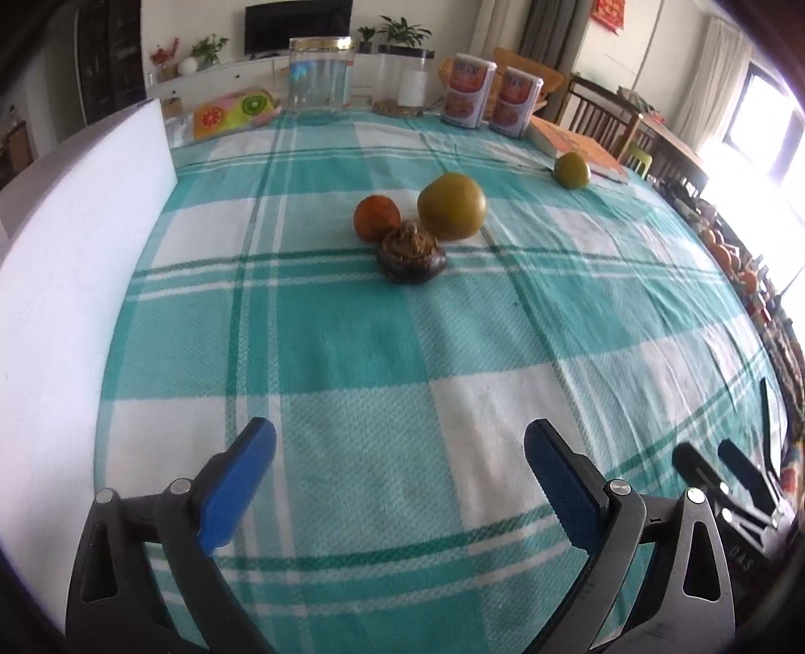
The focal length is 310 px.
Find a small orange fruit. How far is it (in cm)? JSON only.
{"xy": [376, 217], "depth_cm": 18.8}
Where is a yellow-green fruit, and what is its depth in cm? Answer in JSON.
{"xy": [451, 205], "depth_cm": 19.3}
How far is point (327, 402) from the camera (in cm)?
14.0
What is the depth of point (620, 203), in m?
0.36
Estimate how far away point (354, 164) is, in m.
0.27
